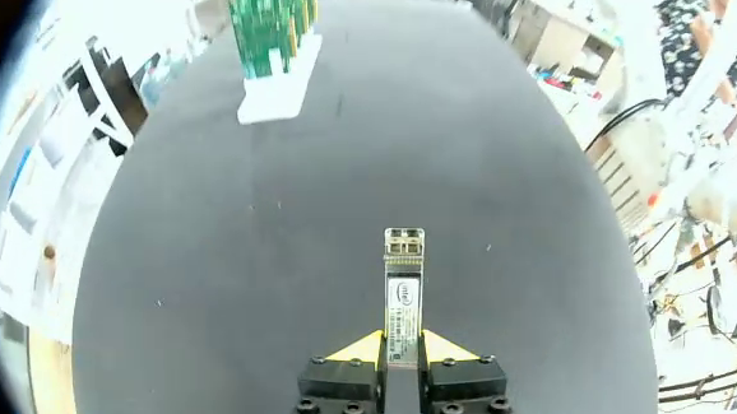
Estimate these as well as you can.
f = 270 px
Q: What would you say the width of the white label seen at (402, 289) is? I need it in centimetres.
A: 1.3 centimetres
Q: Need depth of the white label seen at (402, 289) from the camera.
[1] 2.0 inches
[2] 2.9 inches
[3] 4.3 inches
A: 3
